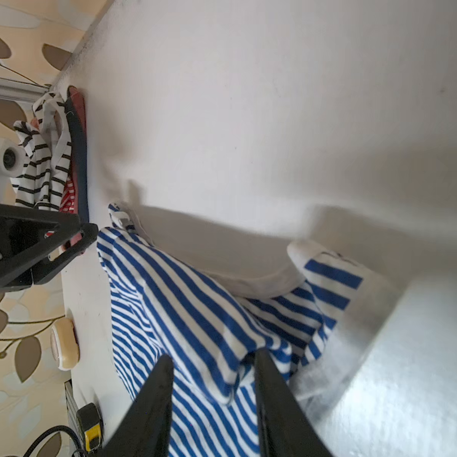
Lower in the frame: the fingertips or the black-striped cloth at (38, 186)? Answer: the fingertips
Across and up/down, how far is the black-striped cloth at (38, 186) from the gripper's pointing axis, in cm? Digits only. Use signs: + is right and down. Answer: -24.6, 2.9
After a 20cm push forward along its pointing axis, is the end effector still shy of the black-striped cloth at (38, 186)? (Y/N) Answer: Y
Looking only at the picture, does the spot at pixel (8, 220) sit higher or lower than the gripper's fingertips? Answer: higher
